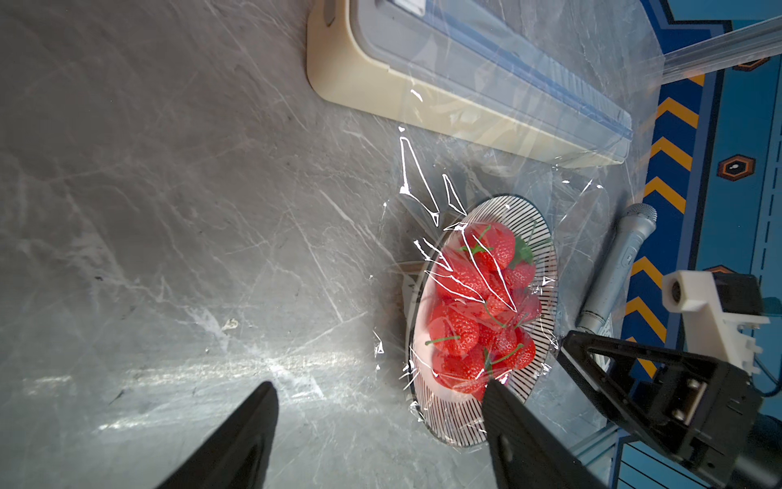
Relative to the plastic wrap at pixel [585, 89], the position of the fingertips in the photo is lower.
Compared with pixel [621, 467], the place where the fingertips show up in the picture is higher.
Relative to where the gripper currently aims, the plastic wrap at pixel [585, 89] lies 176 mm to the right and 91 mm up.
